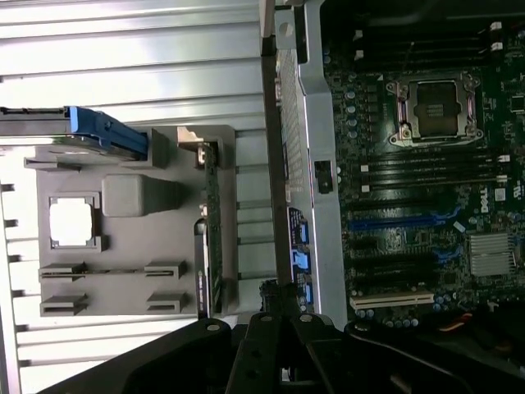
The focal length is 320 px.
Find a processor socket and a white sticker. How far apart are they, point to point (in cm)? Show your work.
Processor socket: pixel (436, 104), depth ≈ 33.9 cm
White sticker: pixel (500, 194), depth ≈ 34.6 cm
Offset across the image ≈ 12.1 cm
Depth offset = 34.6 - 33.9 = 0.7 cm
Distance = sqrt(offset across the image^2 + depth offset^2) = sqrt(12.1^2 + 0.7^2) = 12.1 cm
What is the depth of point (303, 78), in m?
0.20
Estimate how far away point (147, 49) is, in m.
0.36
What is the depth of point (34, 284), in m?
0.36
